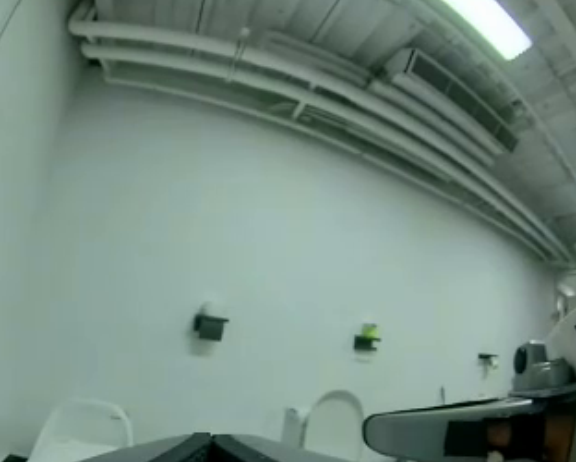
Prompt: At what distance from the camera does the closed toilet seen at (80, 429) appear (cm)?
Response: It's roughly 76.8 cm from the lens.

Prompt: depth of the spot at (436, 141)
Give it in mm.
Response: Roughly 2044 mm from the viewpoint.

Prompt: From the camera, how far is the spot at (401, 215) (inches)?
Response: 93.6 in.

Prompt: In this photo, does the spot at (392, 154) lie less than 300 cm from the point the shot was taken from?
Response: Yes

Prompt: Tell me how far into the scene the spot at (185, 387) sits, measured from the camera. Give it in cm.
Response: I'd estimate 133.0 cm.

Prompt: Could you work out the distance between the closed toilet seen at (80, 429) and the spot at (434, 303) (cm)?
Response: Looks like 269.9 cm.

